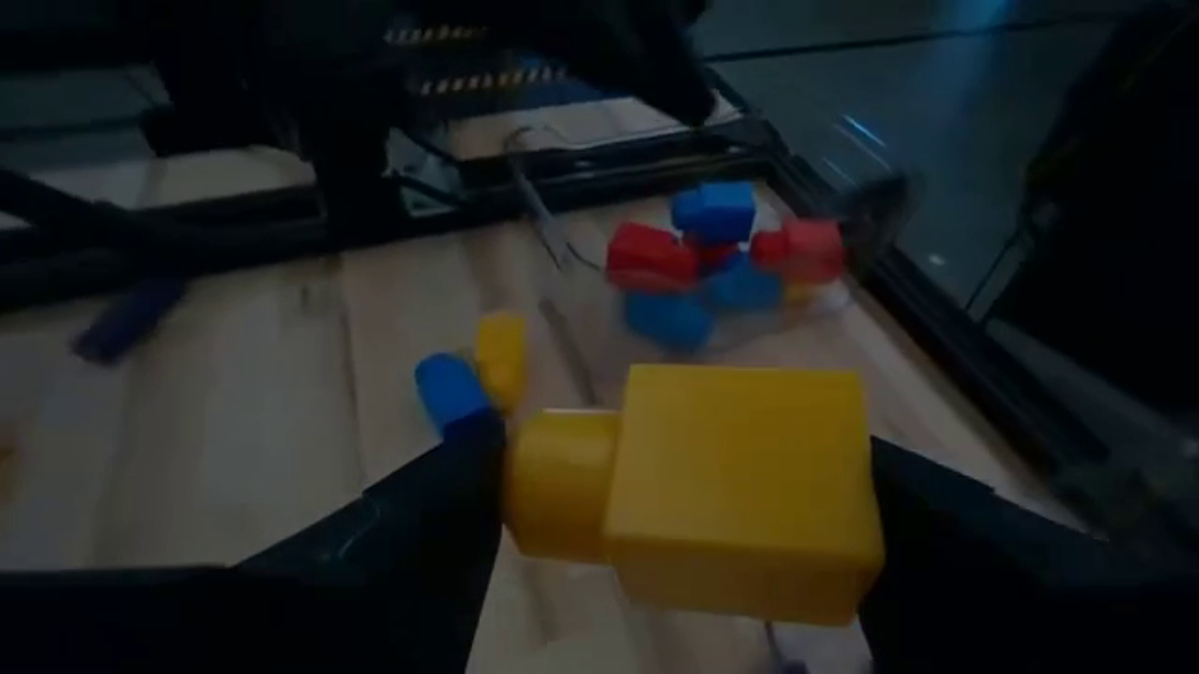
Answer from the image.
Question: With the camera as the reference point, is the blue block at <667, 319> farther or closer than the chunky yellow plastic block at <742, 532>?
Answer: Farther

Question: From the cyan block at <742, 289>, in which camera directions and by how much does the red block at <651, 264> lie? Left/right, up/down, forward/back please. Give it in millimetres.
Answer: Left: 69 mm / up: 14 mm / back: 31 mm

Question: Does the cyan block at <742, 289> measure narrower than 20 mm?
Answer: No

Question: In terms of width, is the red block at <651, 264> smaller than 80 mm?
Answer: Yes

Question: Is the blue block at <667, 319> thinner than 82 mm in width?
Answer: Yes

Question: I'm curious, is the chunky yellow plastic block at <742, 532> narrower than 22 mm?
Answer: No

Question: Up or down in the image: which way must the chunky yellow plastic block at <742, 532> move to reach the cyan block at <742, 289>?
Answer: Up

